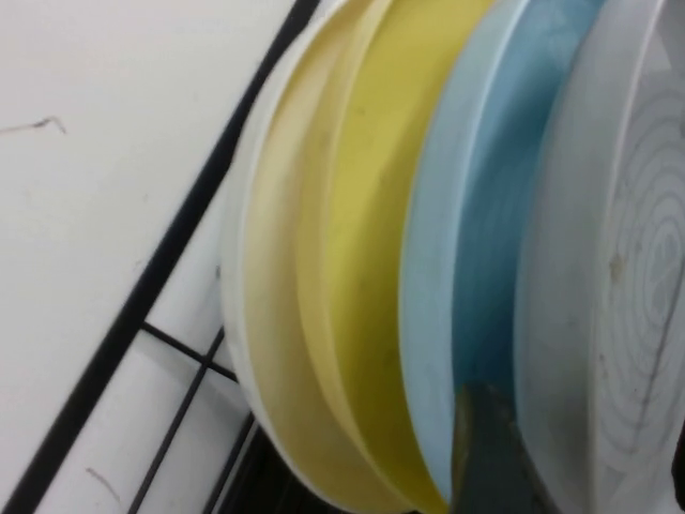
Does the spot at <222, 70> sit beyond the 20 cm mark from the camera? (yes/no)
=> yes
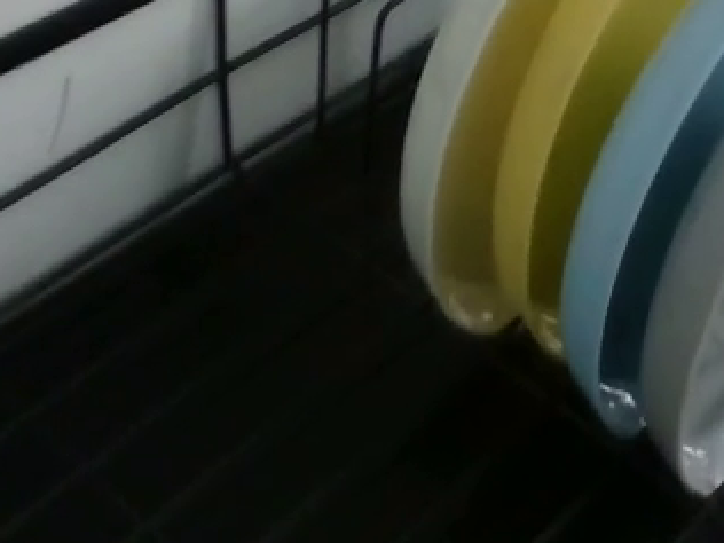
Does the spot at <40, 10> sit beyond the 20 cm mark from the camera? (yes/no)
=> yes
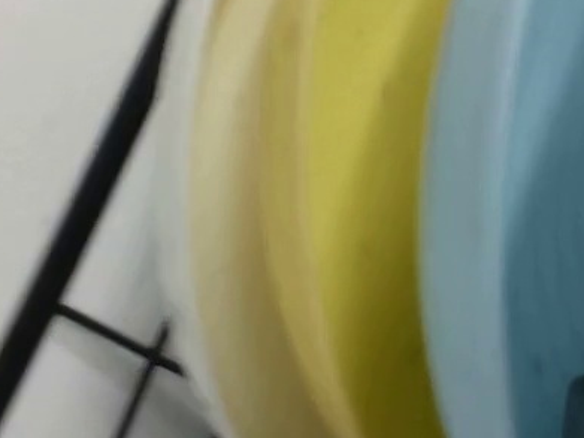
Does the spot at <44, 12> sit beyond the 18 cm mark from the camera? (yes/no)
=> yes
